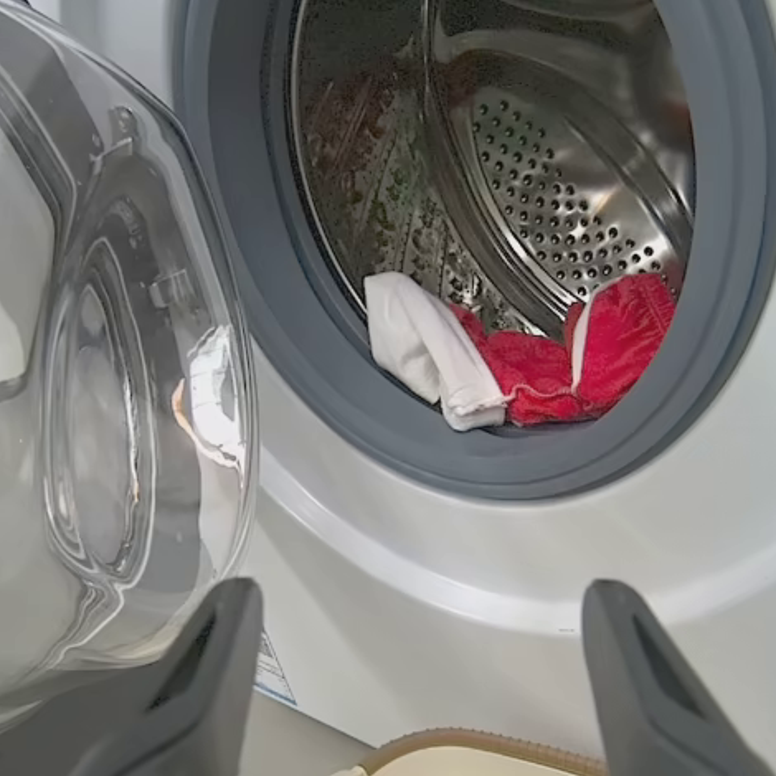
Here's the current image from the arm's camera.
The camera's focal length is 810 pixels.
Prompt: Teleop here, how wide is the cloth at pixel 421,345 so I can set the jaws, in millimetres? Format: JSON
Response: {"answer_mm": 53}

